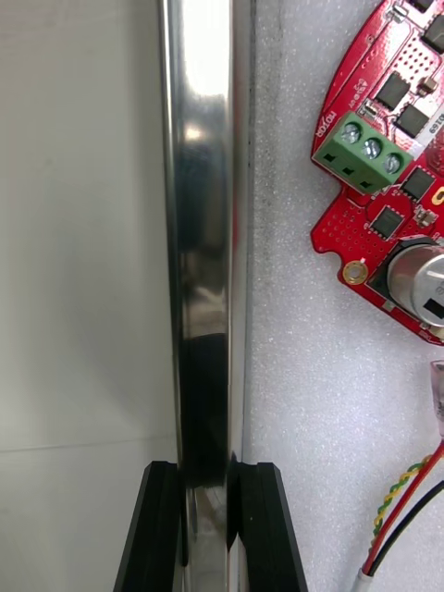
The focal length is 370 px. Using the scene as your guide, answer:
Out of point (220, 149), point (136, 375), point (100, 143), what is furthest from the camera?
point (136, 375)

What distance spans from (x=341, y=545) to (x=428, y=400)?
64 mm

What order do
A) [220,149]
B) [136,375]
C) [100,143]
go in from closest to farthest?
[220,149] < [100,143] < [136,375]

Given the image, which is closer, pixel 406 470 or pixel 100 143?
pixel 100 143

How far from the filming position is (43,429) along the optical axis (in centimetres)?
11.5

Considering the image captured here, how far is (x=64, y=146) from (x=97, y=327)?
48mm

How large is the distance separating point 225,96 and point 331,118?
0.034m

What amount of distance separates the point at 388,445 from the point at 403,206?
0.076 meters

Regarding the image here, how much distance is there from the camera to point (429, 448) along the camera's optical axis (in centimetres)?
11.9

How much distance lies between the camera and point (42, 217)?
9.4 cm

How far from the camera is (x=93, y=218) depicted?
0.308ft

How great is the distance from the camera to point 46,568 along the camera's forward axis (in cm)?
13.6

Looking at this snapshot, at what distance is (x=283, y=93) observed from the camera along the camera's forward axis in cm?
8.4

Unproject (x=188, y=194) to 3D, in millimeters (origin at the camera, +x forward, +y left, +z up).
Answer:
(66, 5, 18)

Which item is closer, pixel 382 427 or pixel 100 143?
pixel 100 143

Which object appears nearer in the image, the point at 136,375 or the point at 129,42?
the point at 129,42

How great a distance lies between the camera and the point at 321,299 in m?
0.100

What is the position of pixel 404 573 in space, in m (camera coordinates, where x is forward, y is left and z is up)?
(0.137, -0.072, -0.106)

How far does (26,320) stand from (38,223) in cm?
2.8

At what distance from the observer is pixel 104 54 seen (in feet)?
0.267

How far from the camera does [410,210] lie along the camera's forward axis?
9.1 cm

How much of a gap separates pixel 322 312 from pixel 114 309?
0.190ft

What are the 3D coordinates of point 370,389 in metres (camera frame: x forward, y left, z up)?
(0.110, -0.047, -0.029)
